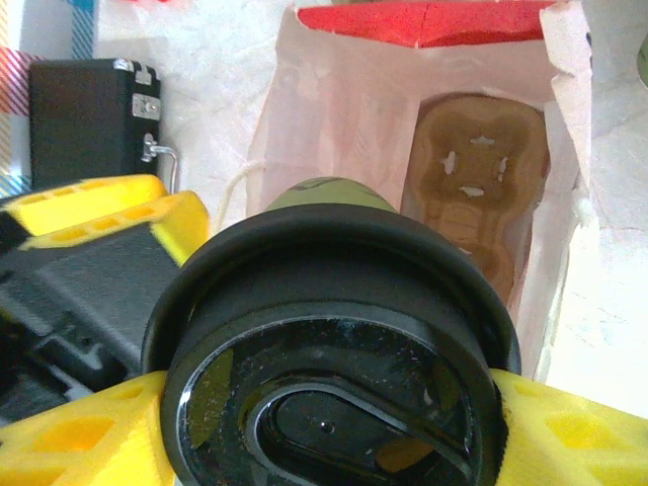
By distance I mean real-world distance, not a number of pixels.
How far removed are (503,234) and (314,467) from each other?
12.18 inches

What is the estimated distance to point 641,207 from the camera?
1.077 feet

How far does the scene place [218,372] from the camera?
75 millimetres

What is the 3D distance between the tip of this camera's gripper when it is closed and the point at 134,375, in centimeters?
8.9

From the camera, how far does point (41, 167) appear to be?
56.3 centimetres

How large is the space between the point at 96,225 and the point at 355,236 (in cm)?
10.5

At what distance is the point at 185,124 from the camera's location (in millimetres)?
522

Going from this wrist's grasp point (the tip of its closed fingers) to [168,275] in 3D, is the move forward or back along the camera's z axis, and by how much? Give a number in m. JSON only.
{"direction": "forward", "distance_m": 0.047}

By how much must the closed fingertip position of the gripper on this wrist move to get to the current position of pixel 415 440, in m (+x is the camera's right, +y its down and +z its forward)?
(0.018, 0.005, -0.012)

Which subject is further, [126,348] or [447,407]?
[126,348]

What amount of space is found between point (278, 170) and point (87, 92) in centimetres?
43.6

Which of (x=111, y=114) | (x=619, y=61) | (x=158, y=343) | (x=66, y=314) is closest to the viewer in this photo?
(x=158, y=343)

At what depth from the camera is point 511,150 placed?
34.5cm

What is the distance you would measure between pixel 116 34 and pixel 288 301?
25.09 inches

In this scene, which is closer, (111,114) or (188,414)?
(188,414)

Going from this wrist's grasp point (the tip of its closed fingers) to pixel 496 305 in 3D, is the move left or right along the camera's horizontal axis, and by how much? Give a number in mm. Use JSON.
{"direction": "right", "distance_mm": 36}

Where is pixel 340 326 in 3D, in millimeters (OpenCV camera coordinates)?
(4, 15, 72)

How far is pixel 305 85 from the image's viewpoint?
7.72 inches

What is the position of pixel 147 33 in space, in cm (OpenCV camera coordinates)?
(-23.1, -28.3, 53.0)

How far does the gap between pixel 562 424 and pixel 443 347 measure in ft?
0.078

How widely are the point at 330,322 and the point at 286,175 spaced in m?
0.141

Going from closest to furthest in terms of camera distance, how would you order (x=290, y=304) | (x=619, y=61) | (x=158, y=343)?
(x=290, y=304) < (x=158, y=343) < (x=619, y=61)

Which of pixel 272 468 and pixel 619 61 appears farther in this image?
pixel 619 61

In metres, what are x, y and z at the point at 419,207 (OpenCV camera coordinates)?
(0.094, -0.035, 0.374)

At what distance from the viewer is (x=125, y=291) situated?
13.1 centimetres

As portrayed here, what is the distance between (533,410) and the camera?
0.070 m

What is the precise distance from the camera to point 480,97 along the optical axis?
0.335 meters
